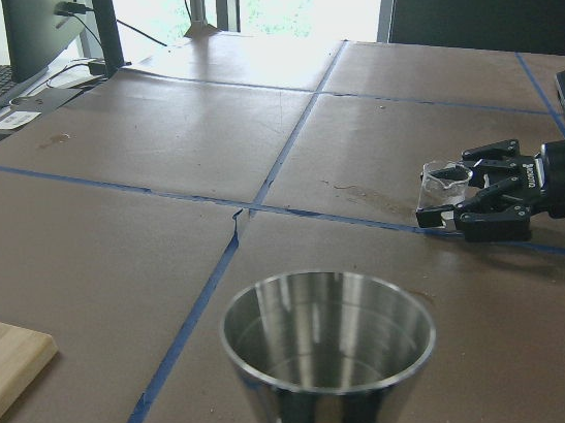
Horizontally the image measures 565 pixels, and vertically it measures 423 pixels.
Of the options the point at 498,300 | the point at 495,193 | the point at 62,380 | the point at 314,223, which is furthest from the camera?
the point at 314,223

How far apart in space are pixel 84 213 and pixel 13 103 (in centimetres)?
53.4

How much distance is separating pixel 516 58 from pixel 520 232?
31.18 inches

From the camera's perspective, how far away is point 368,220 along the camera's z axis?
1.731 feet

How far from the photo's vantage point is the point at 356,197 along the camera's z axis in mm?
567

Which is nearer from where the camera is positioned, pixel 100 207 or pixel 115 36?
pixel 100 207

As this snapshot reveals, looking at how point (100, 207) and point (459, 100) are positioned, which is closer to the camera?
point (100, 207)

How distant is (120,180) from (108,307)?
229 millimetres

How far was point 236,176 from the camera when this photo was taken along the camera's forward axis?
1.997 feet

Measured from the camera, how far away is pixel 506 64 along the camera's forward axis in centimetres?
103.6

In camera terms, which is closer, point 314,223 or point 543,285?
point 543,285

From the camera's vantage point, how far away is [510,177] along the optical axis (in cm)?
46.5

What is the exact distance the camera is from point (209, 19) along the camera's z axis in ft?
4.17

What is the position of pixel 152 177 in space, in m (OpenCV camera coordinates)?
(-0.163, -0.042, 0.604)

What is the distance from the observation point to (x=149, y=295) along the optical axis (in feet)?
1.40

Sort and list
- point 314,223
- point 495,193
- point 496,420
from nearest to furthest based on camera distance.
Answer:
1. point 496,420
2. point 495,193
3. point 314,223

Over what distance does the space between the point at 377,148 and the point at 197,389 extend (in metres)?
0.45

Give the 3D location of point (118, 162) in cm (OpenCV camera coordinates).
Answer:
(-21.8, -6.5, 63.8)

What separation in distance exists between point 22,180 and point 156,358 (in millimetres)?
356

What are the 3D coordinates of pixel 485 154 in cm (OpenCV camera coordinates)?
(21.8, -6.1, 51.4)

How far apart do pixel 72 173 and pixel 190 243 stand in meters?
0.23

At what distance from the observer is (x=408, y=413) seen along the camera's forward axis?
0.33 metres

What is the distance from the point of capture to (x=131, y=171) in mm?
617
